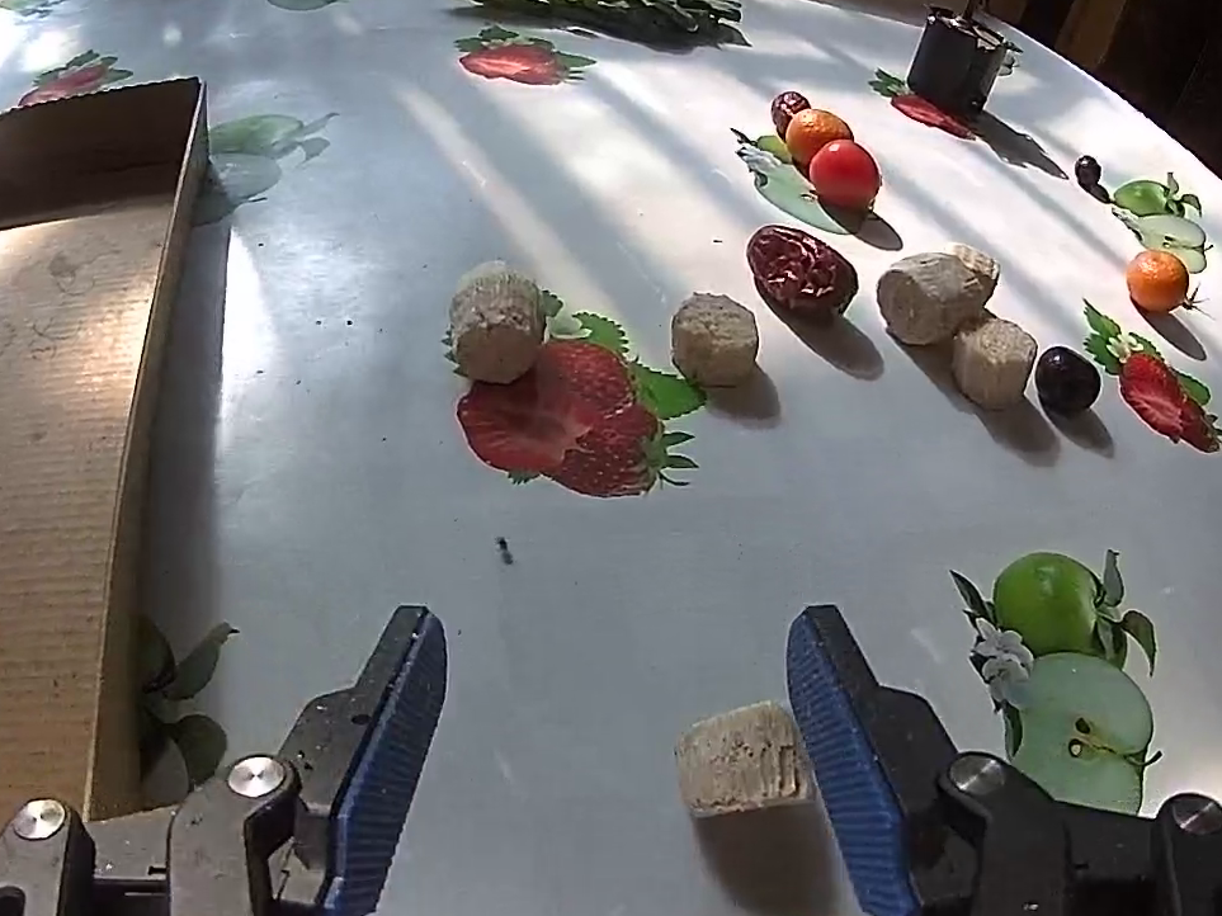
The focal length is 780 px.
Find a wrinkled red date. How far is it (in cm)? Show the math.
Position in the image: (800, 270)
Opposite edges: (774, 309), (820, 240)
Apparent span = sqrt((820 - 774)**2 + (309 - 240)**2) = 83 px
True span ~ 3.0 cm
Depth = focal length * true span / apparent span = 780 * 3.0 / 83 = 28.2 cm
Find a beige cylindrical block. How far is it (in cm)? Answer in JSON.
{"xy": [742, 756], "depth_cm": 13.8}
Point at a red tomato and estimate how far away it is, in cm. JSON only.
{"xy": [844, 173], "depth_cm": 32.0}
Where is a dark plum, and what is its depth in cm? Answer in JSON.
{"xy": [1069, 378], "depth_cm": 25.4}
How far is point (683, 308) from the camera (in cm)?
23.9
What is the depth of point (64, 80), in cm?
34.0
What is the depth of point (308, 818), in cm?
6.9
